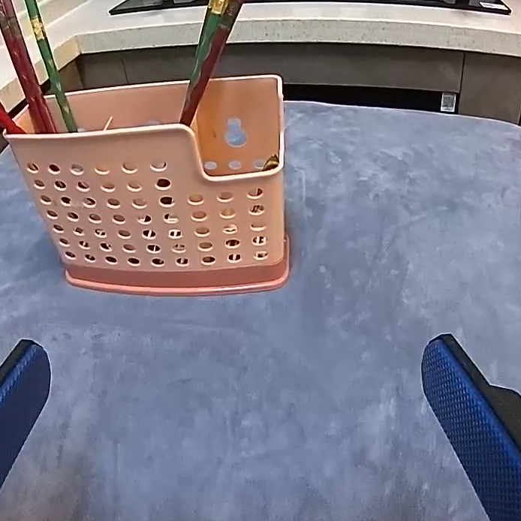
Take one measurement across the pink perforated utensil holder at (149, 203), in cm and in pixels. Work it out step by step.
Actual size ≈ 15.9 cm
Opposite edges: (142, 84), (154, 294)
Apparent size = √((154 - 142)² + (294 - 84)²) = 210 px
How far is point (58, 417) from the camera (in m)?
0.28
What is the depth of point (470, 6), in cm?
67.5
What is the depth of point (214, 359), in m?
0.31
